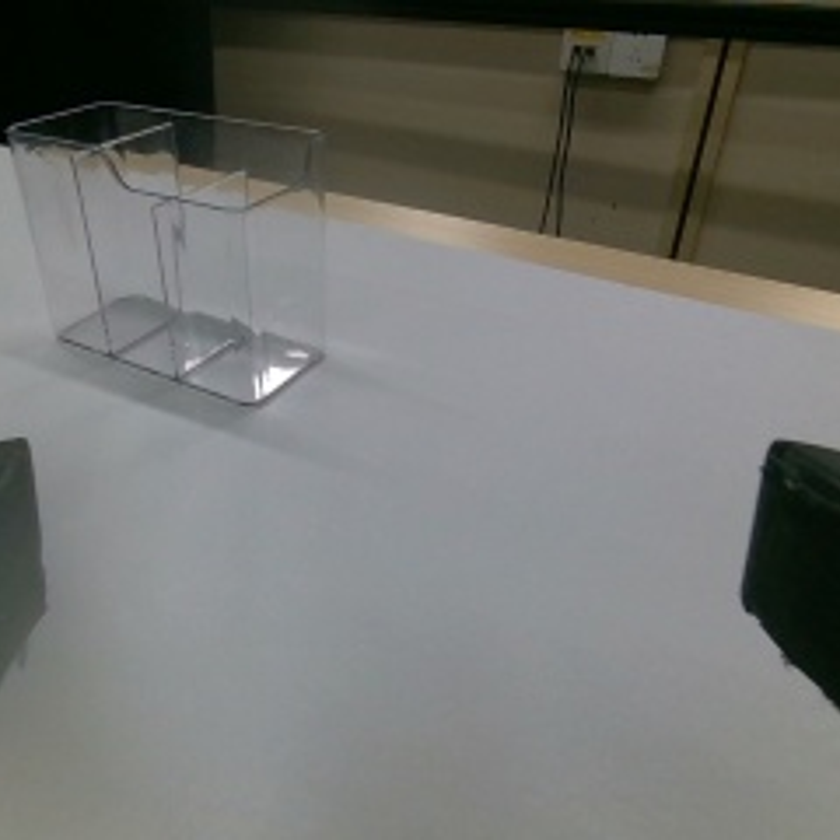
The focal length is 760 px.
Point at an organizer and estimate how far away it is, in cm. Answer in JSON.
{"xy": [176, 197], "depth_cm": 28.1}
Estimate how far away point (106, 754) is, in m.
0.188
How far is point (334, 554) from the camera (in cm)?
24.6
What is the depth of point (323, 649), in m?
0.214
